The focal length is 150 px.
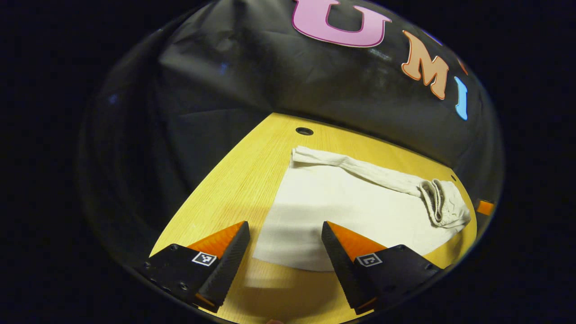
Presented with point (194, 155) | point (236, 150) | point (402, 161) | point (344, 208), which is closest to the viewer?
point (344, 208)

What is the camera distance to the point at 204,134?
1.609ft

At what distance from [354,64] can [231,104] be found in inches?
16.94

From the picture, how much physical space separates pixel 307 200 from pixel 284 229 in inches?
2.60

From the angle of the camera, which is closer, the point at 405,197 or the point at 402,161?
the point at 405,197

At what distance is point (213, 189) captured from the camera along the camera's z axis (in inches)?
8.03

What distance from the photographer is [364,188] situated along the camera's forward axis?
24.8cm

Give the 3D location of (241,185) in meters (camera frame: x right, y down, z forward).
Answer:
(-0.074, 0.037, 0.222)

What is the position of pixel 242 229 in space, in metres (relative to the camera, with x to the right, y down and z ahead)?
(-0.045, 0.073, 0.125)

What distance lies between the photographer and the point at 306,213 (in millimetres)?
194

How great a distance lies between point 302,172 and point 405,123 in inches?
19.74

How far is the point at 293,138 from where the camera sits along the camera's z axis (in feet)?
1.203

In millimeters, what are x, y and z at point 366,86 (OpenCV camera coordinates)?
(257, -290, 350)

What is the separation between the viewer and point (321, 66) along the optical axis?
33.4 centimetres

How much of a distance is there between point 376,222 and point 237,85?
542mm

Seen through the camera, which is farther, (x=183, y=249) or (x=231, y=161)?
(x=231, y=161)

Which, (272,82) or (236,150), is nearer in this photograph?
(236,150)

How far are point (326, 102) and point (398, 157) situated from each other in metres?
0.339

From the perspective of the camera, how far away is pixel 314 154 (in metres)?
0.287

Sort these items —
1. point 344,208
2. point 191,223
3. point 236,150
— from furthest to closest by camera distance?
1. point 236,150
2. point 344,208
3. point 191,223

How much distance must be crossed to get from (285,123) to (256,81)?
19.0 centimetres

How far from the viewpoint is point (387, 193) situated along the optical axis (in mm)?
241

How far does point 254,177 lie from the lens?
239 mm
